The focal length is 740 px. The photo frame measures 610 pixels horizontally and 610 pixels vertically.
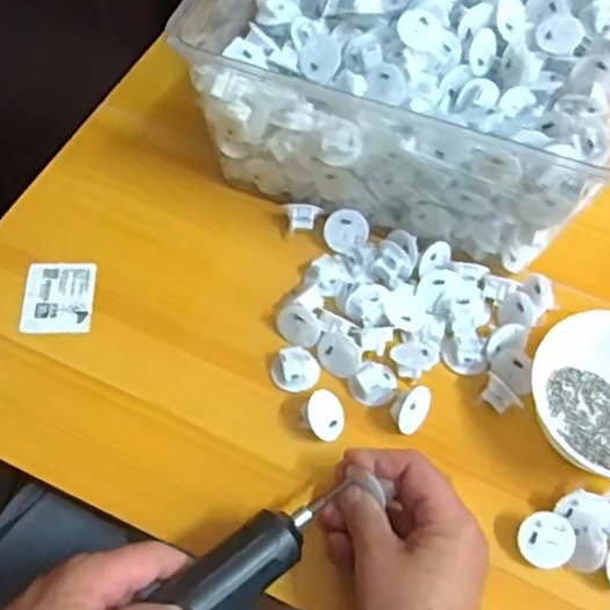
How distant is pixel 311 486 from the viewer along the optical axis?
1.555 ft

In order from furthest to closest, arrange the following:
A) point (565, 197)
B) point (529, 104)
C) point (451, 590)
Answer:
point (529, 104) > point (565, 197) > point (451, 590)

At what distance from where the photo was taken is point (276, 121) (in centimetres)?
51.8

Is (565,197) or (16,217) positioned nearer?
(565,197)

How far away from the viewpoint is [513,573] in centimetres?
46.6

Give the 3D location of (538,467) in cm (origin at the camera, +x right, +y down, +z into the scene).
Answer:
(15.5, 10.8, 49.2)

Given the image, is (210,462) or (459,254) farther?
(459,254)

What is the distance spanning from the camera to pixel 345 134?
1.649 ft

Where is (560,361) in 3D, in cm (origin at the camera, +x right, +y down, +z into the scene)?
(17.7, 3.9, 51.5)

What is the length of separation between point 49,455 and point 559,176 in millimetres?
367

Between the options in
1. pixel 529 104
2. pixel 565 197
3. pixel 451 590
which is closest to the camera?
pixel 451 590

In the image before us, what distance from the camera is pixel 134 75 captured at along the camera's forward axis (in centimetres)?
63.5

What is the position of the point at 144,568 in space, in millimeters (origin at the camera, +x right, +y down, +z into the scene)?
(-85, 140, 388)

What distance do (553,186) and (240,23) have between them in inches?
10.41

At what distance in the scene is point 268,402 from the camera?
0.504m

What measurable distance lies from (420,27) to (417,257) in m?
0.164

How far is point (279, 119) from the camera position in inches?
20.39

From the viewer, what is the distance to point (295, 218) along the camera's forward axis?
562 mm

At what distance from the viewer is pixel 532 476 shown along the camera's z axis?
48.8cm

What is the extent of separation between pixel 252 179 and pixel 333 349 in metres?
0.156

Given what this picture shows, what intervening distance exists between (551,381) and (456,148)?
17.4 centimetres

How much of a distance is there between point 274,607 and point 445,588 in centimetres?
56.2
